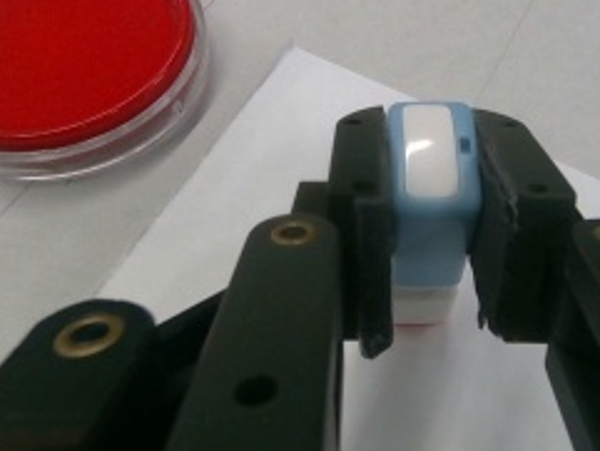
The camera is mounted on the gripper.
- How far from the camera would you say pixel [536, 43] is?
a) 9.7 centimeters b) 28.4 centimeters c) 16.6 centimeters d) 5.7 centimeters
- c)
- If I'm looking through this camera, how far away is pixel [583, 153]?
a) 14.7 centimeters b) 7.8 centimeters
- a)
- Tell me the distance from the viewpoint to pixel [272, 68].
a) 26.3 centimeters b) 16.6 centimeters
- b)
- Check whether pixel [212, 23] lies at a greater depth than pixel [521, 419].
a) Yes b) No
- a)
